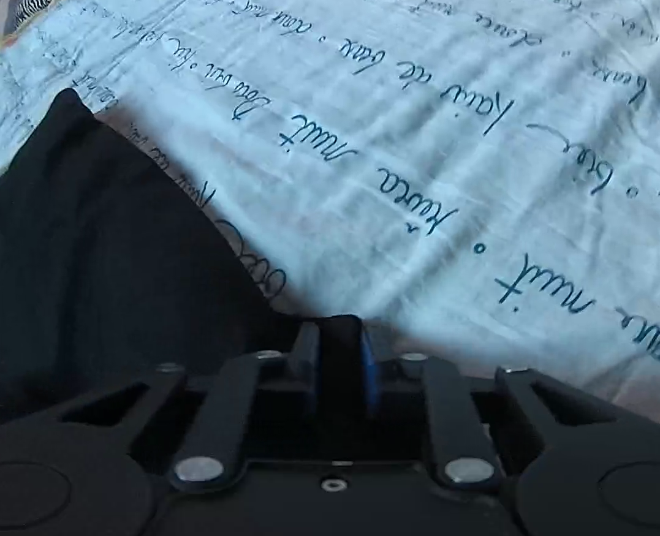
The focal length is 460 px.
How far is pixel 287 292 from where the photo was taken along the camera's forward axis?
186 mm

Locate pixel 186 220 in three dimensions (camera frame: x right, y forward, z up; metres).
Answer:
(-0.060, 0.183, 0.019)

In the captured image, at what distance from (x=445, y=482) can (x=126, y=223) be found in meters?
0.177

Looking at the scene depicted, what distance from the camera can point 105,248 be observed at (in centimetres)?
18.4

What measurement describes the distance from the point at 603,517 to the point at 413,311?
0.404 feet

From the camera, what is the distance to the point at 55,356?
16.6 cm

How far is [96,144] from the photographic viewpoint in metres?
0.220

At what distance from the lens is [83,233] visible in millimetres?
191

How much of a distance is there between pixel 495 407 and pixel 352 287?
0.098 metres

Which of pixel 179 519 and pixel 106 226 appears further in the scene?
pixel 106 226

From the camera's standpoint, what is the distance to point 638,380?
128mm

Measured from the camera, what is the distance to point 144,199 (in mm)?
194

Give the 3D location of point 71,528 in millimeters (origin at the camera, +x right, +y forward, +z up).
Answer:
(-32, 43, -33)

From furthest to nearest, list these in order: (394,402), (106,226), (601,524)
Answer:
(106,226)
(394,402)
(601,524)

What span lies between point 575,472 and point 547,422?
0.56 inches

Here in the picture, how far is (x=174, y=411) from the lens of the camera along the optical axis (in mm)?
79

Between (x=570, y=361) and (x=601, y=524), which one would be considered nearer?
(x=601, y=524)

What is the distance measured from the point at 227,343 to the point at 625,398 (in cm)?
13.9

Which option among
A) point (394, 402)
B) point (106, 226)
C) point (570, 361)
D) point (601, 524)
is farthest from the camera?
point (106, 226)

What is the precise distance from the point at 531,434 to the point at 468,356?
0.283ft

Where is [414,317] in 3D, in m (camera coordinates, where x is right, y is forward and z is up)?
(0.031, 0.166, -0.019)

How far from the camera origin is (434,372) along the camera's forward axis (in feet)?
0.303

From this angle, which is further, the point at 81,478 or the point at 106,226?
the point at 106,226
